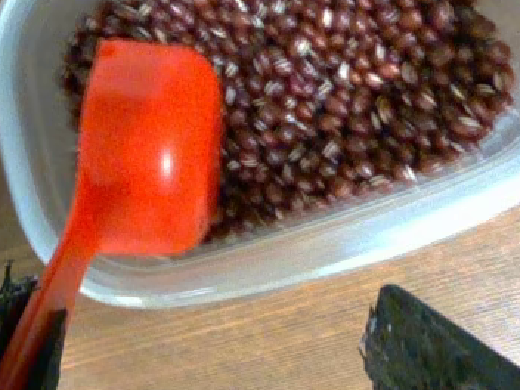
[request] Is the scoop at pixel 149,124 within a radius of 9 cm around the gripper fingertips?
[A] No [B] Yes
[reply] [B]
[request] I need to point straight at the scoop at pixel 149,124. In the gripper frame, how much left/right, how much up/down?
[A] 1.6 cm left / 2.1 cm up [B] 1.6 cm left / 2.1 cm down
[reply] [A]
